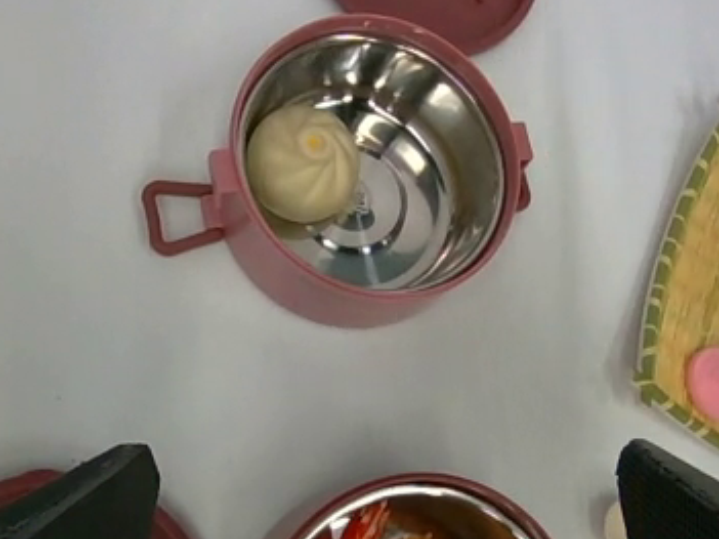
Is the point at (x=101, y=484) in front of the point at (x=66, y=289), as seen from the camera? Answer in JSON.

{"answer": true}

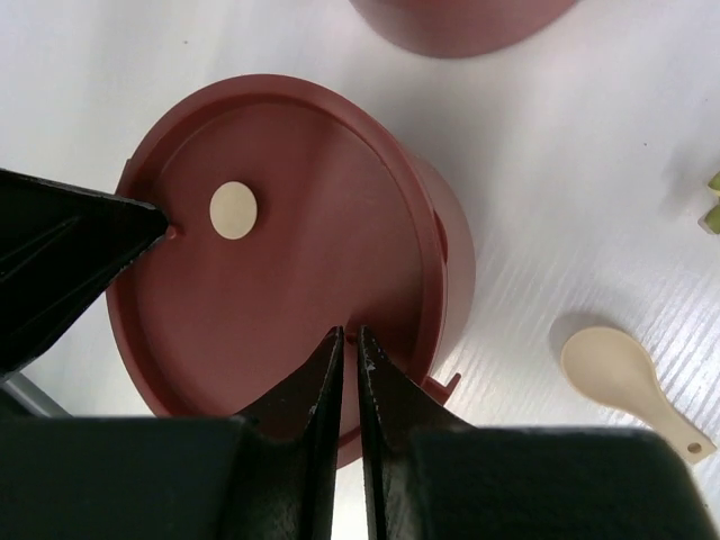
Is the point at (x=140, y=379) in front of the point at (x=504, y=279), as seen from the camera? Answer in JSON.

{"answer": true}

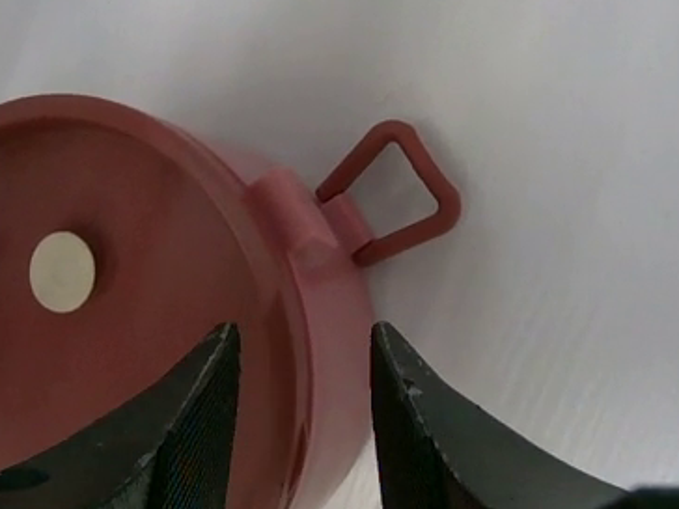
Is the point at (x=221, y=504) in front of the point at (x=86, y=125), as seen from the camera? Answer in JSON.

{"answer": true}

